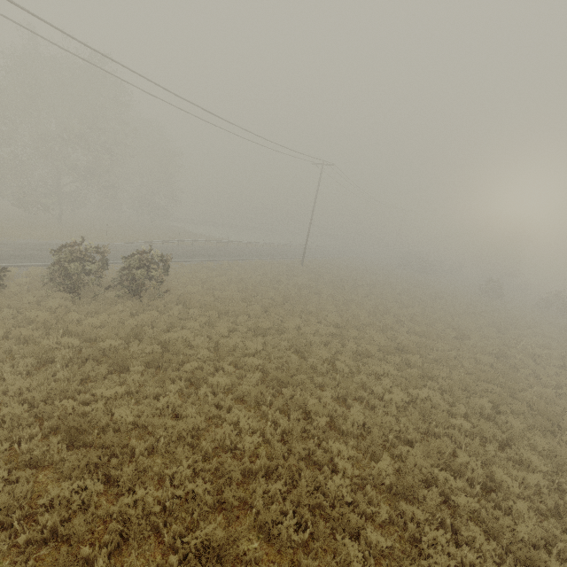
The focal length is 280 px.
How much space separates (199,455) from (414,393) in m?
7.56

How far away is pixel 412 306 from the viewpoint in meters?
24.6

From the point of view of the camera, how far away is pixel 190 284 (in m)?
19.0

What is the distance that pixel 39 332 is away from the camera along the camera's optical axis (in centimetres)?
976

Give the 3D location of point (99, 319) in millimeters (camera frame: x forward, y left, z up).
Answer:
(11203, 7265, -1418)

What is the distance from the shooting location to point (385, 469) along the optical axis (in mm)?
6695

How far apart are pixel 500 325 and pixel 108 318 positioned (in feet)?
86.4

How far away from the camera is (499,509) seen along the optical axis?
263 inches

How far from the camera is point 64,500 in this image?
16.2 feet

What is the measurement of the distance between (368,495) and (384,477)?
3.46ft

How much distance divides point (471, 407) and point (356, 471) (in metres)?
6.68

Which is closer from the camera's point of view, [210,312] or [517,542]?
[517,542]

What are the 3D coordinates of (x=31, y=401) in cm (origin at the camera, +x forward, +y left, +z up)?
(711, 632, -297)

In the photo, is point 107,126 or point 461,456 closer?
point 461,456

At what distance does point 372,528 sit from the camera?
5.50 metres

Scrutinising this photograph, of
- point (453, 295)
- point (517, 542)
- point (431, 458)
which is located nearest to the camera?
point (517, 542)

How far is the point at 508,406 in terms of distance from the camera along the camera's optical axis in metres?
10.7

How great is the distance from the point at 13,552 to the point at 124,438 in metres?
2.78

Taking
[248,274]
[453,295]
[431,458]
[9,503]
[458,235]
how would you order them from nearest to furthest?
1. [9,503]
2. [431,458]
3. [248,274]
4. [453,295]
5. [458,235]

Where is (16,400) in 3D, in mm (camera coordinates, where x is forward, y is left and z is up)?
(6883, 6485, -2850)
